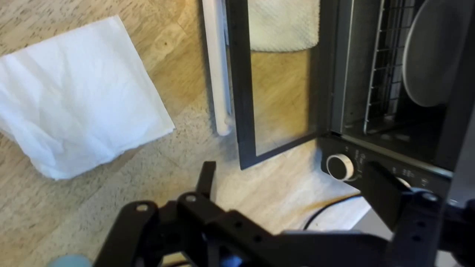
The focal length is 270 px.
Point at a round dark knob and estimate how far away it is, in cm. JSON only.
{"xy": [340, 168], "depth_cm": 42.0}
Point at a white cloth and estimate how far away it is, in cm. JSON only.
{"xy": [83, 111], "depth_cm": 29.6}
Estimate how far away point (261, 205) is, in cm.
48.1
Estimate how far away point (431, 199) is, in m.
0.113
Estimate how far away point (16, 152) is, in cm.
29.5
